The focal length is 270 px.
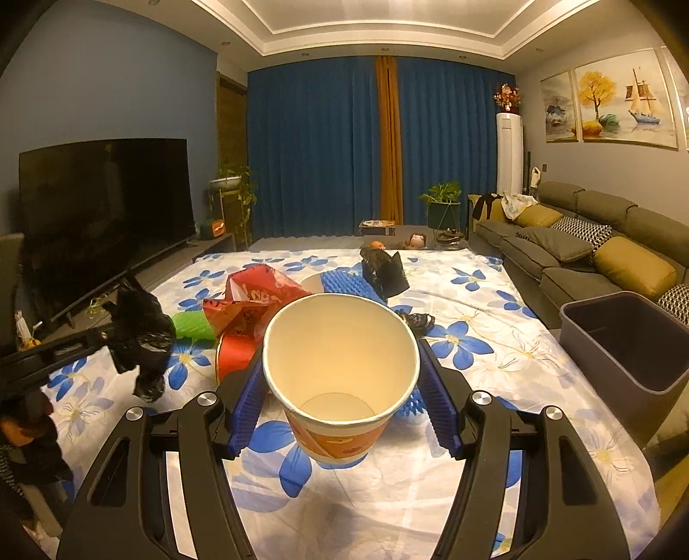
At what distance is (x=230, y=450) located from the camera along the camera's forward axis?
0.200 feet

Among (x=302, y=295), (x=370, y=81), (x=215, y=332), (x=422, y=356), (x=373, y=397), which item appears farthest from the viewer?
(x=370, y=81)

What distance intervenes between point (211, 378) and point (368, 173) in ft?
10.60

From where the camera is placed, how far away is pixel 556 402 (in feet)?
0.65

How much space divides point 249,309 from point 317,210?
10.595 ft

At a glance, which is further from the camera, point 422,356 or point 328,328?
point 328,328

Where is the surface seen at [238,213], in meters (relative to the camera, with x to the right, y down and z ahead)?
(-0.980, -0.638, 2.319)

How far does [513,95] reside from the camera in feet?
7.24

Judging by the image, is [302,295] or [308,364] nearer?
[308,364]

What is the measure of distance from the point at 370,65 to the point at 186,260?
10.248 feet

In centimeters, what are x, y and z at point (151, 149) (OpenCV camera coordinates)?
(-131.4, -90.8, 130.4)

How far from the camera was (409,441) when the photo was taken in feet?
0.65

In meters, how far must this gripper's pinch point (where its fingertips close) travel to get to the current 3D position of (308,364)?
0.02

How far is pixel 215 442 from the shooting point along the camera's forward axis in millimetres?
60

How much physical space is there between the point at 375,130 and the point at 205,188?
82.35 inches

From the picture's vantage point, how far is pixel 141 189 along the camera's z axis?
1.30 meters

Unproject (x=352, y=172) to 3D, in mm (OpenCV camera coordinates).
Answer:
(114, -1365, 3127)

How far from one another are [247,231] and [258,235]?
2.670ft

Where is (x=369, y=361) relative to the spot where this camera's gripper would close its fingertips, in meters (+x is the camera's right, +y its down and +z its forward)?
(0.012, 0.004, 0.003)

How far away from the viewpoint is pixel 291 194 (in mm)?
3296

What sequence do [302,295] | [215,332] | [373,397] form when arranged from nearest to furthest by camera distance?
[373,397] → [302,295] → [215,332]

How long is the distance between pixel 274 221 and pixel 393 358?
11.685 feet

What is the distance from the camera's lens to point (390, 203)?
3236 millimetres

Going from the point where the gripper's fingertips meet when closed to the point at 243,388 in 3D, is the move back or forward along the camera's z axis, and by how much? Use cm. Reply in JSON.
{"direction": "back", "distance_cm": 4.5}

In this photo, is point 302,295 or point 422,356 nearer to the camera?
point 422,356

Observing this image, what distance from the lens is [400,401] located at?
0.09 m

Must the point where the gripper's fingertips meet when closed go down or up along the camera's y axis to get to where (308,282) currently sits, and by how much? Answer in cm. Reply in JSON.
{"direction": "up", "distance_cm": 3.5}
